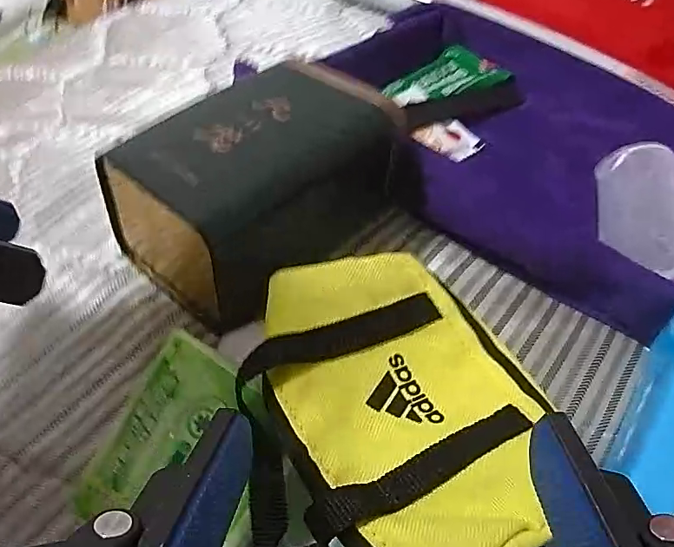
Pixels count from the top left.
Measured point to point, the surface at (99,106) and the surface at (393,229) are 23.2 cm apart.
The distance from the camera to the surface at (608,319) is 23.5 cm.
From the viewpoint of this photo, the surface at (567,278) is 23.4 cm away.
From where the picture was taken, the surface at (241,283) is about 20.5 cm away.
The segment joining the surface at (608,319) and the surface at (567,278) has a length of 3.1 cm.
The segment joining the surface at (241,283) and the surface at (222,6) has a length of 37.4 cm.
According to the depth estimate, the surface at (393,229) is 27.2 cm from the camera.
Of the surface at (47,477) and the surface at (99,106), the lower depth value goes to the surface at (47,477).
